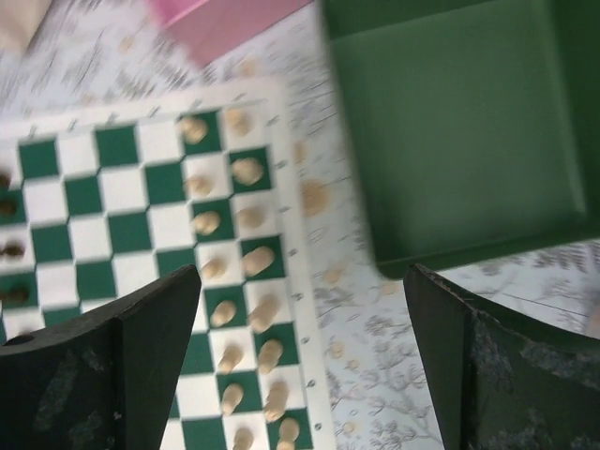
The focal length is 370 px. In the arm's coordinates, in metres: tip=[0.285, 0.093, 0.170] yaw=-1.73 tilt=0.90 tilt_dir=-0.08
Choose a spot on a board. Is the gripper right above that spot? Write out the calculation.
Board: at (100, 220)
Where the gripper would land: (321, 256)
Error right in the image ~ -0.191 m
Error up in the image ~ 0.033 m
Image right, in the arm's axes = (cos(yaw), sin(yaw)) = (cos(-1.73), sin(-1.73)) = (-0.159, -0.987)
Image up, in the arm's axes = (-sin(yaw), cos(yaw)) = (0.987, -0.159)
Move = error right * image right + error up * image up = -0.191 * (-0.159, -0.987) + 0.033 * (0.987, -0.159) = (0.063, 0.183) m
New position = tip + move = (0.285, 0.093) + (0.063, 0.183) = (0.348, 0.276) m
Distance to move = sqrt(0.063**2 + 0.183**2) = 0.194 m
Lined up (within 0.02 m)? 0.194 >= 0.02, so no
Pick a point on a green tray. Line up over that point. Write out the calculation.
Green tray: at (470, 97)
Where the gripper would land: (321, 256)
Error right in the image ~ 0.122 m
Error up in the image ~ 0.128 m
Image right, in the arm's axes = (cos(yaw), sin(yaw)) = (cos(-1.73), sin(-1.73)) = (-0.159, -0.987)
Image up, in the arm's axes = (-sin(yaw), cos(yaw)) = (0.987, -0.159)
Move = error right * image right + error up * image up = 0.122 * (-0.159, -0.987) + 0.128 * (0.987, -0.159) = (0.107, -0.141) m
New position = tip + move = (0.285, 0.093) + (0.107, -0.141) = (0.392, -0.048) m
Distance to move = sqrt(0.107**2 + (-0.141)**2) = 0.177 m
Already lined up (within 0.02 m)? 0.177 >= 0.02, so no
